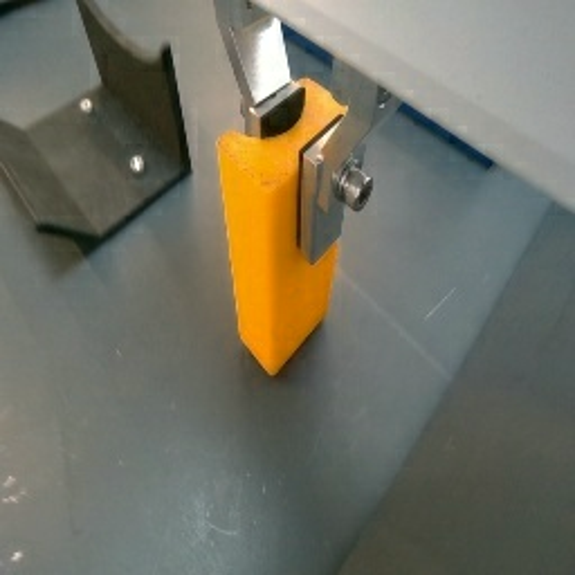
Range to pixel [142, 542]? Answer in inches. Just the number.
6.4
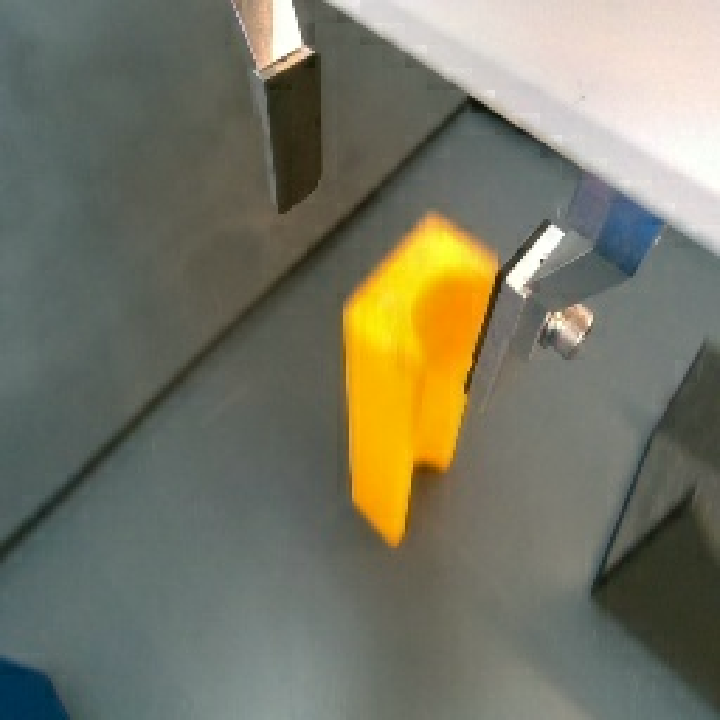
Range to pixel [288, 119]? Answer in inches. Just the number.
5.0
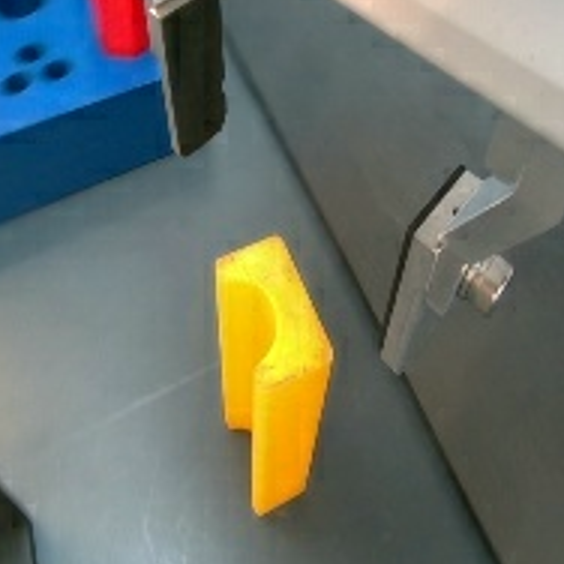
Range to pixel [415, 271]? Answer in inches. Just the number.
4.5
